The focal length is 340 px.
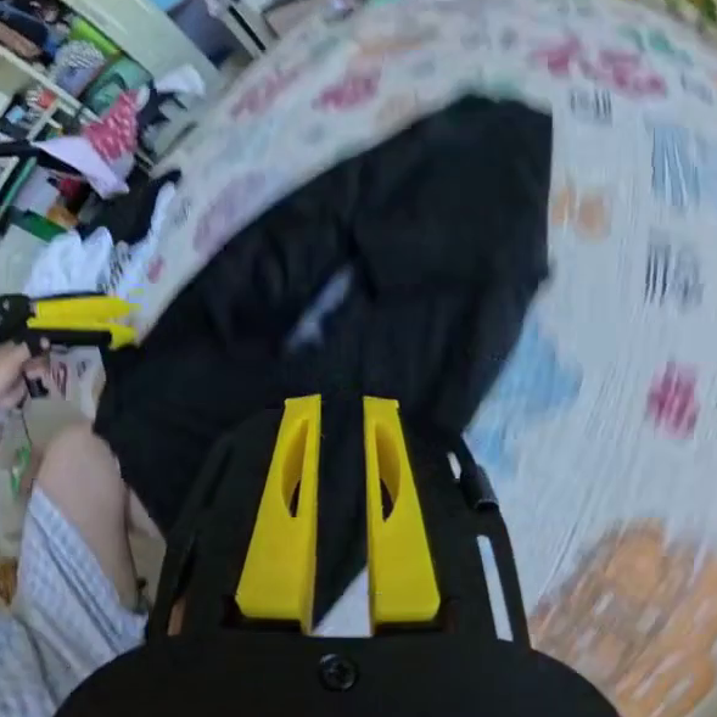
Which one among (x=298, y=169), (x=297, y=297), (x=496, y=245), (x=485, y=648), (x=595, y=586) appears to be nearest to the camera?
(x=485, y=648)

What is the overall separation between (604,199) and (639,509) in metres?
0.268

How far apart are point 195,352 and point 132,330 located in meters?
0.192

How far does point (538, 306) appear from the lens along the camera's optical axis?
255 millimetres

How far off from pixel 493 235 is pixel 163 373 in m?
0.407

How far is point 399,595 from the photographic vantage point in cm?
5.5

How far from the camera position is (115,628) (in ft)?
0.947

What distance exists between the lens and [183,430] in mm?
357

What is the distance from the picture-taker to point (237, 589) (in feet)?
0.178

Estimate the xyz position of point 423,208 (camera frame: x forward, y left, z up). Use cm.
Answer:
(32.2, -6.3, 14.9)

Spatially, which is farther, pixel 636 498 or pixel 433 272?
pixel 433 272

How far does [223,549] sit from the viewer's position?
0.204 feet

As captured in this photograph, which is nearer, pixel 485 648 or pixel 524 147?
pixel 485 648

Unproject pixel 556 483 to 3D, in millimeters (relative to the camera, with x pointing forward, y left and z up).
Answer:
(206, -141, -83)

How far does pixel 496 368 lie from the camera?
0.820 feet

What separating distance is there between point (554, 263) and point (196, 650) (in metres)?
0.320

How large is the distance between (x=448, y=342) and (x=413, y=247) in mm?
100

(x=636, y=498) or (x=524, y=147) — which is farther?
(x=524, y=147)

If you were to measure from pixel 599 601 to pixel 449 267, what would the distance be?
0.288 metres

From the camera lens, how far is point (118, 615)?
0.310 m

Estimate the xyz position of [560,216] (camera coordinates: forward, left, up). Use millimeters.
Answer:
(269, -182, 134)

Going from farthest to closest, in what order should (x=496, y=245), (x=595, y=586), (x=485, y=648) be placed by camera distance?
(x=496, y=245)
(x=595, y=586)
(x=485, y=648)

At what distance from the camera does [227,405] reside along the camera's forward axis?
33.9cm
